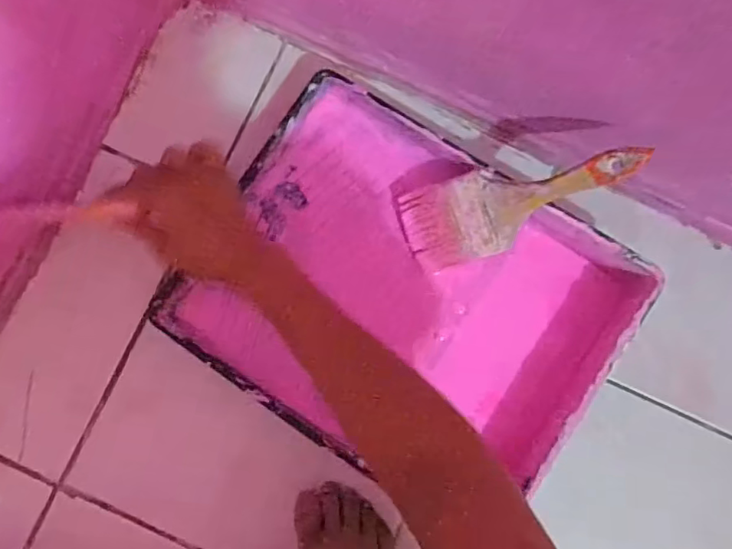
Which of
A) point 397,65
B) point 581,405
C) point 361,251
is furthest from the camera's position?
point 397,65

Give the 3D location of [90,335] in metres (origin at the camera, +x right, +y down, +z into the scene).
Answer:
(-0.259, 0.057, 0.542)

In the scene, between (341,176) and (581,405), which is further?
(341,176)

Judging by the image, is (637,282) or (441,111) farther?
(441,111)

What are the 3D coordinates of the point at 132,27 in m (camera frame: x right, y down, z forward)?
(-0.212, -0.224, 0.525)

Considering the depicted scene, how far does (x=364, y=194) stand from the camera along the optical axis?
0.532 m

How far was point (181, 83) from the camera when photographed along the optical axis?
1.846 feet

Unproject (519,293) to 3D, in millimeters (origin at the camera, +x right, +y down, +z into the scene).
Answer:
(142, 17, 534)

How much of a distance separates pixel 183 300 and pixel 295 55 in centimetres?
26.4

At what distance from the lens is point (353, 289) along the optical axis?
0.529m

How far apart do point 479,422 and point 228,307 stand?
24.6cm

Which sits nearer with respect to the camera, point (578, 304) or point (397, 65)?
point (578, 304)

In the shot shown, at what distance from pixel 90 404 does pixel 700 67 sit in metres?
0.635

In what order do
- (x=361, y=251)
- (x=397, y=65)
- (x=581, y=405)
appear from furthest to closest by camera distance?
(x=397, y=65)
(x=361, y=251)
(x=581, y=405)

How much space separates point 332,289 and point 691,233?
0.349 meters

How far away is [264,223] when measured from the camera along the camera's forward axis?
533 mm

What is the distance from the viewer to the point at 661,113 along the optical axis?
54.0cm

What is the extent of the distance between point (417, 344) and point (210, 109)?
0.302m

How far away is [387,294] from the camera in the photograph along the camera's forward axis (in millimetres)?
526

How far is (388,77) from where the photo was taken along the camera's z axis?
22.88 inches

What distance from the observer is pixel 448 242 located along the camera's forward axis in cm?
50.8

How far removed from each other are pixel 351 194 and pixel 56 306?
0.970 ft

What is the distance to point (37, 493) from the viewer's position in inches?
20.86
